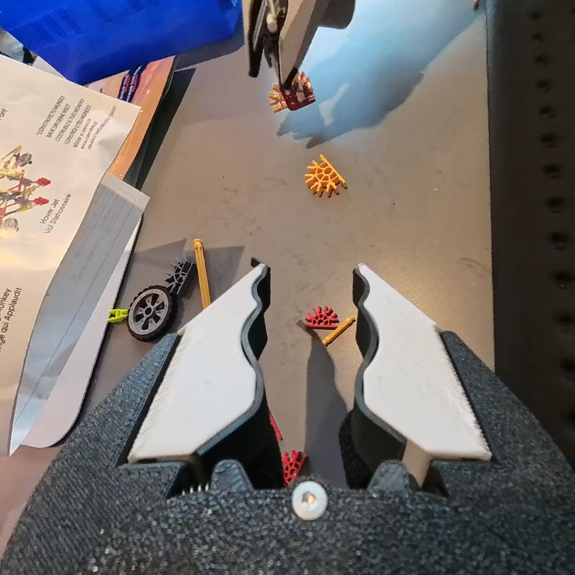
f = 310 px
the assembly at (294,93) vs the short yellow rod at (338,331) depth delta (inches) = 2.4
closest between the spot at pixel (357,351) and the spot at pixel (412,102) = spot at pixel (357,351)
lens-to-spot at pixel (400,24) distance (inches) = 11.2
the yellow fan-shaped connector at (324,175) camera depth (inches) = 9.6
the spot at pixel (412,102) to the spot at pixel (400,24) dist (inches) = 3.9
